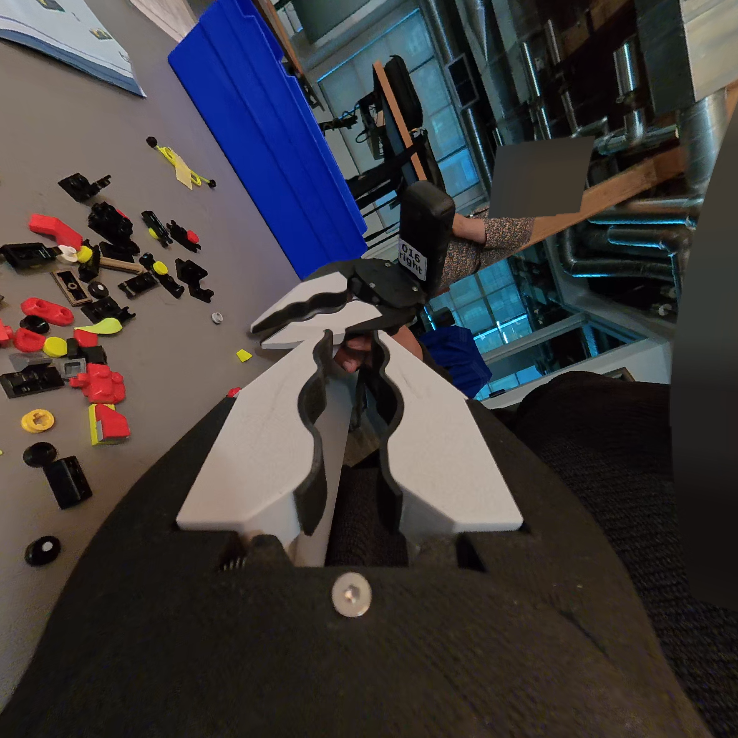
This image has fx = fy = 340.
<question>The blue bin at pixel (260,130): how much farther than the open booklet at pixel (43,21)?
(A) 18.4 centimeters
(B) 9.4 centimeters
(C) 13.1 centimeters</question>
<answer>A</answer>
<question>When you look at this photo, can you tell me which of the two, pixel (613,411) or pixel (179,346), is positioned farther away from the camera that took it?
(A) pixel (179,346)
(B) pixel (613,411)</question>
<answer>B</answer>
<question>The blue bin at pixel (260,130) is how far from pixel (565,416)?
(A) 24.9 centimeters
(B) 132.9 centimeters
(C) 43.5 centimeters
(D) 76.0 centimeters</question>
<answer>C</answer>
<question>Please give distance of the open booklet at pixel (43,21) from pixel (265,260).
(A) 21.0 centimeters
(B) 42.8 centimeters</question>
<answer>A</answer>
